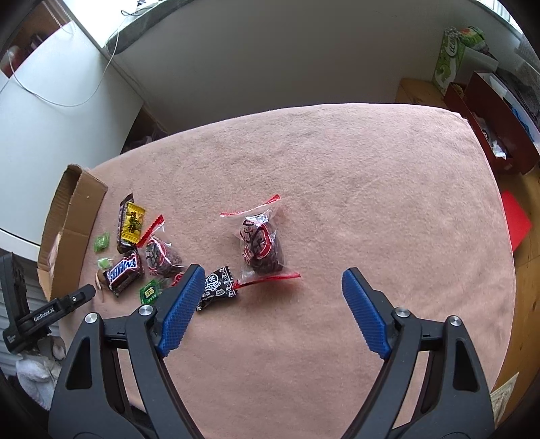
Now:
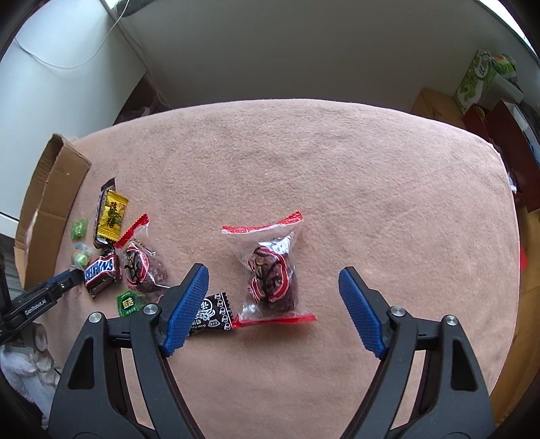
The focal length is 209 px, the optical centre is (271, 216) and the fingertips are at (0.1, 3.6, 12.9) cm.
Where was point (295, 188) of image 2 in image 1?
[274, 179]
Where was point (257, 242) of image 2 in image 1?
[244, 217]
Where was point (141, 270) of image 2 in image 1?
[160, 256]
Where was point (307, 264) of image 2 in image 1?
[289, 235]
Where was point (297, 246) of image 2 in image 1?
[280, 222]
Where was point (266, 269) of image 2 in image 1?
[252, 234]
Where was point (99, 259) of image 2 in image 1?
[123, 260]
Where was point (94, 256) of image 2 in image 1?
[118, 259]
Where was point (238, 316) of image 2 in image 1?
[238, 282]
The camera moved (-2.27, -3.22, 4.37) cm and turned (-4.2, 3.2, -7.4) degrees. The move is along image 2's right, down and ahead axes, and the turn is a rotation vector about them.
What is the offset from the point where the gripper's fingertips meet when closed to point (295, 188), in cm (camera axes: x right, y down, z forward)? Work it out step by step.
In image 1: (274, 179)
Lens distortion: small
With the camera's turn undone = (274, 179) rotated by (4.2, -3.2, 7.4) degrees = (268, 163)
Disparity in x = 268 − 295 = -27 px
Pixels from centre = 268 − 271 = -3 px
Depth = (focal length × move right − pixels from centre × move ahead) ÷ disparity = (209 × (-2.27) − (-3) × 4.37) ÷ (-27) = (-474.43 − (-13.11)) ÷ (-27) = -461.32 ÷ (-27) = 17.1 cm
Right of the camera = (x − centre x) × depth ÷ focal length = (295 − 271) × 17.1 ÷ 209 = 2.0 cm
Down from the camera = (y − centre y) × depth ÷ focal length = (188 − 216) × 17.1 ÷ 209 = -2.3 cm
From the fingertips = (right, down, depth) − fingertips = (2.0, -2.3, 17.1) − (0.1, 3.6, 12.9) = (1.9, -5.9, 4.2) cm
Between the fingers? no
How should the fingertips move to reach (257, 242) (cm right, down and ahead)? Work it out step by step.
In image 1: (244, 217)
Lens distortion: small
With the camera's turn undone = (244, 217) rotated by (4.2, -3.2, 7.4) degrees = (233, 197)
Disparity in y = 197 − 242 = -45 px
Pixels from centre = 197 − 216 = -19 px
Depth = (focal length × move down − pixels from centre × move ahead) ÷ disparity = (209 × (-3.22) − (-19) × 4.37) ÷ (-45) = (-672.98 − (-83.03)) ÷ (-45) = -589.95 ÷ (-45) = 13.1 cm
Right of the camera = (x − centre x) × depth ÷ focal length = (257 − 271) × 13.1 ÷ 209 = -0.9 cm
Down from the camera = (y − centre y) × depth ÷ focal length = (242 − 216) × 13.1 ÷ 209 = 1.6 cm
From the fingertips = (right, down, depth) − fingertips = (-0.9, 1.6, 13.1) − (0.1, 3.6, 12.9) = (-1.0, -2.0, 0.2) cm
Between the fingers? no
